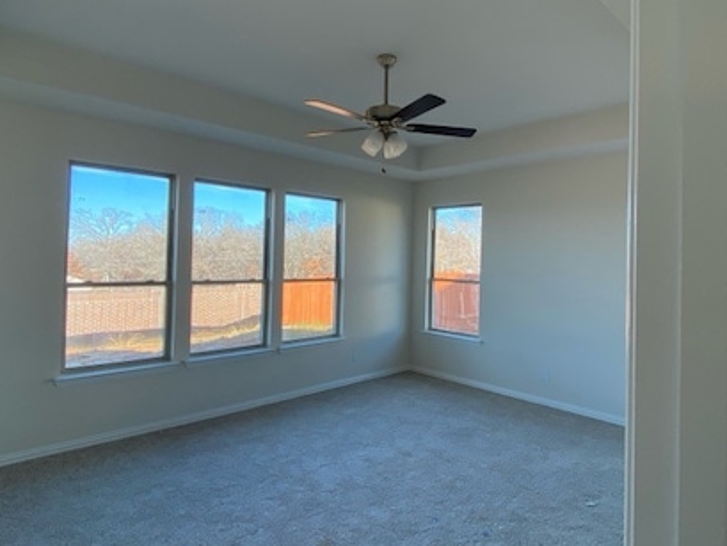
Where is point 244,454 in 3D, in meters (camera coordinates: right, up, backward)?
(-0.91, -1.39, -3.85)

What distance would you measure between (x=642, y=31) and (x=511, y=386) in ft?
17.9

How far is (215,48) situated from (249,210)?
79.1 inches

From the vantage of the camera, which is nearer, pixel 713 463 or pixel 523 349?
pixel 713 463

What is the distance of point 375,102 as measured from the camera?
413 cm

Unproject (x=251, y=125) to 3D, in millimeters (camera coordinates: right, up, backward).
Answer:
(-982, 1320, -4239)

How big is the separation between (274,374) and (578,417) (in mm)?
3139

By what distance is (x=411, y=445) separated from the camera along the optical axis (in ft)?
13.3

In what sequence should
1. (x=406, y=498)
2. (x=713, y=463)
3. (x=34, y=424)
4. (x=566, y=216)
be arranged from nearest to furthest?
1. (x=713, y=463)
2. (x=406, y=498)
3. (x=34, y=424)
4. (x=566, y=216)

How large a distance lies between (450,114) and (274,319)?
276 cm

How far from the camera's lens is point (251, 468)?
360cm

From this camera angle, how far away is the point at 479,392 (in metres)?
5.63

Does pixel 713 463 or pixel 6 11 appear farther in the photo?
pixel 6 11

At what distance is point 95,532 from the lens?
9.13ft

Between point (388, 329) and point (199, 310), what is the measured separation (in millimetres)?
2563

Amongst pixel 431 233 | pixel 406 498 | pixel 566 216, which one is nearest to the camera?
pixel 406 498

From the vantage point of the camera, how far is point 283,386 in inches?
208

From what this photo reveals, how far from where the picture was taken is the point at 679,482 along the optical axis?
0.44 metres

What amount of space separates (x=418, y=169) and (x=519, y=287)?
183 centimetres

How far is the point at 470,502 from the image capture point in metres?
3.12

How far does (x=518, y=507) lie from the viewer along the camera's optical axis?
10.0ft

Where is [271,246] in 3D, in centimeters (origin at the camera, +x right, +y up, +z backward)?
(-97, 30, -514)
